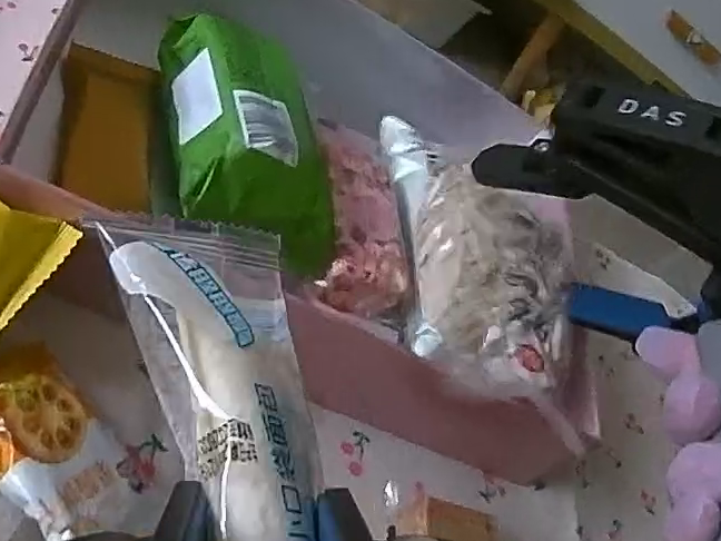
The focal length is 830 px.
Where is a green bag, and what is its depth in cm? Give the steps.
Location: (240, 124)
Opposite edges: (176, 159), (314, 135)
Apparent size = √((314 − 176)² + (159 − 135)²) = 140 px
Actual size ≈ 5.1 cm
Distance = focal length × actual size ÷ apparent size = 830 × 5.1 ÷ 140 = 30.2 cm
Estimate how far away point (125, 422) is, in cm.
25.5
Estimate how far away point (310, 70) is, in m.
0.401
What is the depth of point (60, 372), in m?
0.248
